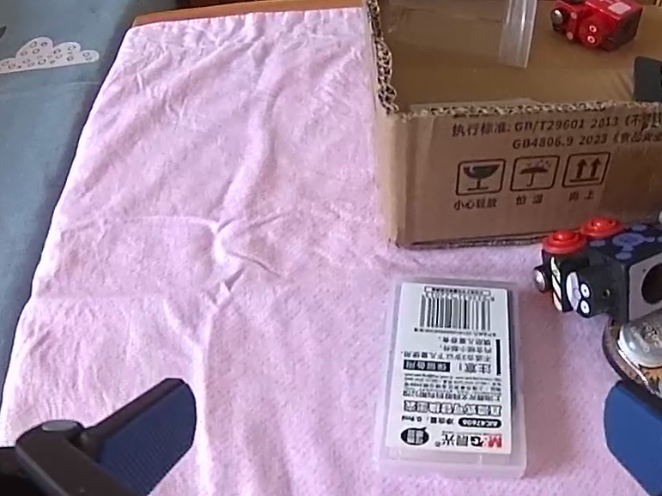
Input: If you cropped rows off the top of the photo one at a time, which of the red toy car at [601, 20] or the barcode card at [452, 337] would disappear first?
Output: the red toy car
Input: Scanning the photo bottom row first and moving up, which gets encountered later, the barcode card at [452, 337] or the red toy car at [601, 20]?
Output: the red toy car
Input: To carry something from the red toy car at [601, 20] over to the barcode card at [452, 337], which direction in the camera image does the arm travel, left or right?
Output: left
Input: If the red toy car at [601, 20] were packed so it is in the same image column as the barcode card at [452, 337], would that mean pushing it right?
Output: no
